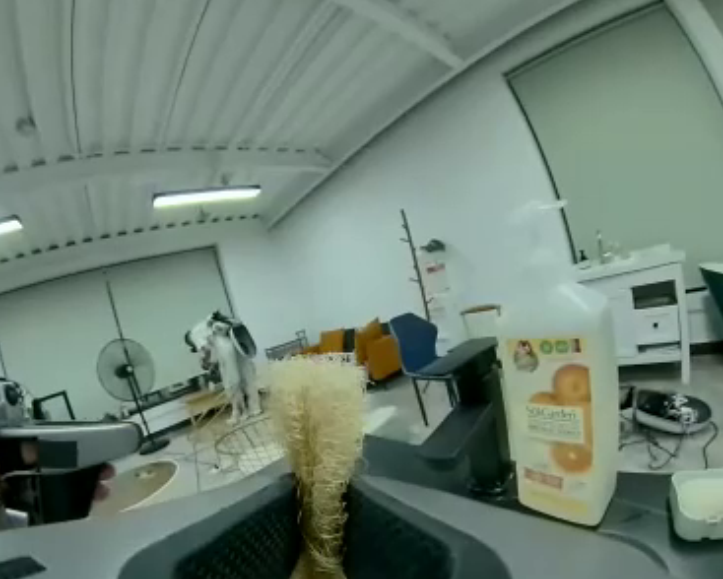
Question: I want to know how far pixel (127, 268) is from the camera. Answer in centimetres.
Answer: 352.3 centimetres.

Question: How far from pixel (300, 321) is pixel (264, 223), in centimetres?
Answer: 182.7 centimetres.

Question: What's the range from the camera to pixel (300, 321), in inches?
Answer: 195.0 inches.

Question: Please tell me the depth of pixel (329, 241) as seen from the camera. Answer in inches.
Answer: 163.1 inches.

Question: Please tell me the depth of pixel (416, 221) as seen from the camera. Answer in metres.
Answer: 3.257 metres.

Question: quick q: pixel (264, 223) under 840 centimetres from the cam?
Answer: Yes.

